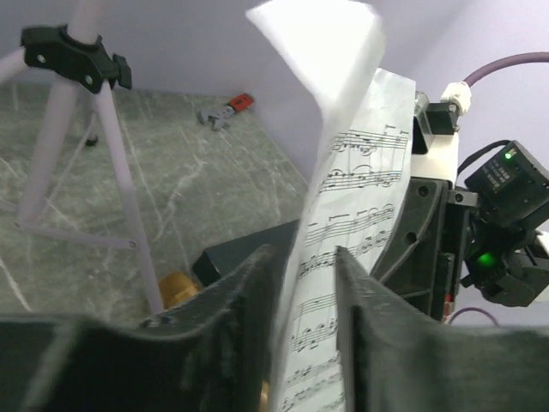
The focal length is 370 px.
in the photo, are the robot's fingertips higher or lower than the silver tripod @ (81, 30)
In the photo, the robot's fingertips appear lower than the silver tripod @ (81, 30).
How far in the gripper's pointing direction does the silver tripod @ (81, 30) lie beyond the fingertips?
Around 18.9 centimeters to go.
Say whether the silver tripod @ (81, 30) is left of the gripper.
yep
